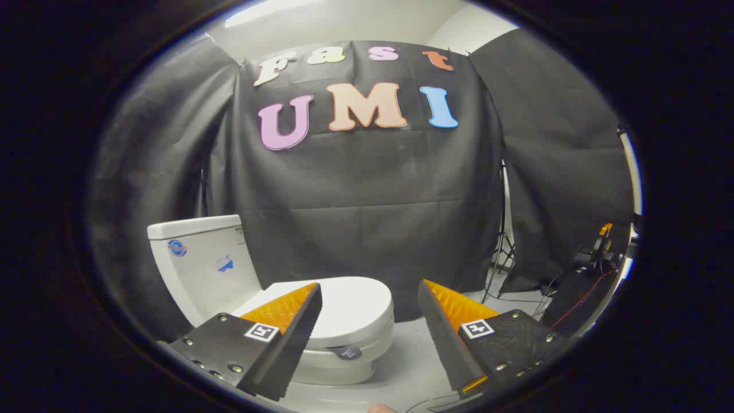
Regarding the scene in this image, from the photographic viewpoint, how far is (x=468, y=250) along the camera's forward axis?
0.831m

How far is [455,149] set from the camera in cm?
78.8

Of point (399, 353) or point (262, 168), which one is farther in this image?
point (262, 168)

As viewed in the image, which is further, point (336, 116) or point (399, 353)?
point (336, 116)

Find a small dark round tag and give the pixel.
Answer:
[347, 353]

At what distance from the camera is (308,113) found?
0.755 meters

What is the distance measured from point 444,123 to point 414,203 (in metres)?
0.497

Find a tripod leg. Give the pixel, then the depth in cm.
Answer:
[499, 250], 90.5 cm

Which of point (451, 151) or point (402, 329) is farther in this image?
point (451, 151)

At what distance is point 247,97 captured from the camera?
725 millimetres

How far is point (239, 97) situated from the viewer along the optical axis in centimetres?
71.1

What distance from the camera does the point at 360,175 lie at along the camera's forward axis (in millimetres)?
785

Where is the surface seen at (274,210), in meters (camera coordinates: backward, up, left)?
(-0.777, 0.016, 0.441)

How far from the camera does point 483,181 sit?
0.811 meters

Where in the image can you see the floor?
(413, 355)

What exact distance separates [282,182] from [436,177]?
27.20 inches

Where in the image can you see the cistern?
(200, 264)

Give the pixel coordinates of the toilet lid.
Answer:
(350,310)

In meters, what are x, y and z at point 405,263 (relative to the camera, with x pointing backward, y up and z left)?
(-0.792, -0.247, -0.148)

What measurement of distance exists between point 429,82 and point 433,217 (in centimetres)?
86.1

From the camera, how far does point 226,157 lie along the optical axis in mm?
710

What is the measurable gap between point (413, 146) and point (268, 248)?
86.4 cm
